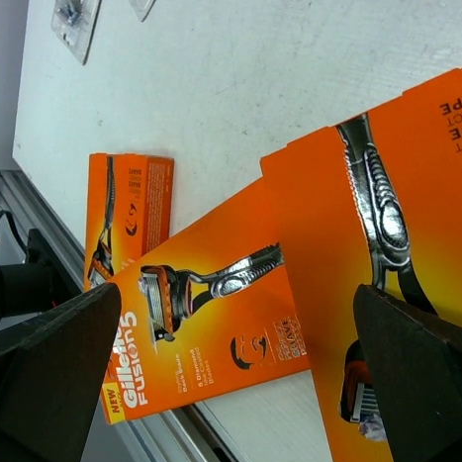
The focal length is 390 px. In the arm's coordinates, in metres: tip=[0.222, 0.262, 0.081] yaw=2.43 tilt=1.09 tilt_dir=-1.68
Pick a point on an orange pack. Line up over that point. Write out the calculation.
Orange pack: at (210, 328)
Going straight down, the gripper lands at: (280, 277)
Gap right in the picture ≈ -0.065 m
Gap up in the picture ≈ -0.038 m
Picture right, in the arm's axes = (cos(yaw), sin(yaw)) = (cos(2.43), sin(2.43)) = (-0.757, 0.653)
Picture up, in the arm's axes = (-sin(yaw), cos(yaw)) = (-0.653, -0.757)
Move = gap right × picture right + gap up × picture up = -0.065 × (-0.757, 0.653) + (-0.038) × (-0.653, -0.757) = (0.074, -0.014) m
New position = tip + move = (0.222, 0.262) + (0.074, -0.014) = (0.296, 0.248) m
Length of the move = √(0.074² + (-0.014)²) = 0.075 m
Lined up before the move (within 0.02 m)? 0.075 ≥ 0.02, so no
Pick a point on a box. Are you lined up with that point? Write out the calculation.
Box: at (131, 185)
Going straight down, the gripper lands at: (280, 277)
Gap right in the picture ≈ -0.172 m
Gap up in the picture ≈ 0.051 m
Picture right, in the arm's axes = (cos(yaw), sin(yaw)) = (cos(2.43), sin(2.43)) = (-0.757, 0.653)
Picture up, in the arm's axes = (-sin(yaw), cos(yaw)) = (-0.653, -0.757)
Move = gap right × picture right + gap up × picture up = -0.172 × (-0.757, 0.653) + 0.051 × (-0.653, -0.757) = (0.097, -0.151) m
New position = tip + move = (0.222, 0.262) + (0.097, -0.151) = (0.319, 0.111) m
Length of the move = √(0.097² + (-0.151)²) = 0.179 m
Lined up (within 0.02 m)? 0.179 ≥ 0.02, so no
